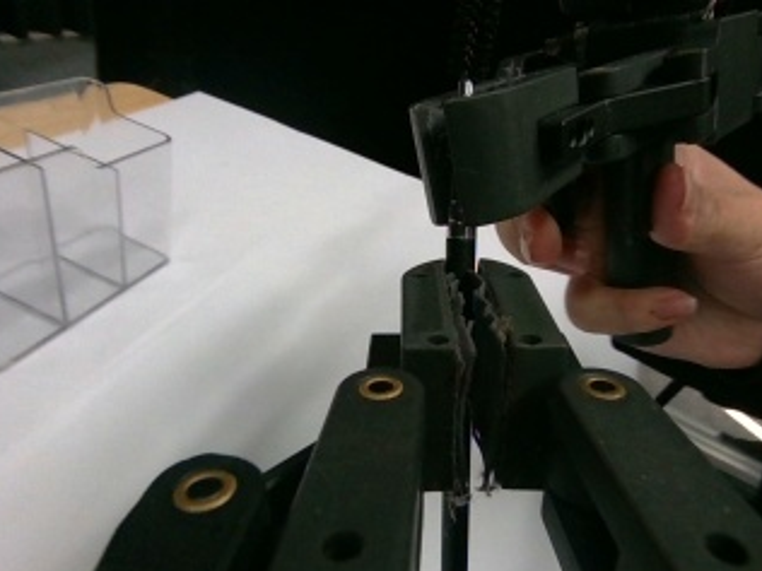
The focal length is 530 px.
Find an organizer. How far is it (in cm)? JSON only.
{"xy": [37, 172], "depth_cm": 22.6}
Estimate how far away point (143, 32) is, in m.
1.153
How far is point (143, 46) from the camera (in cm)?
117.1
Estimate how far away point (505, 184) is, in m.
0.101
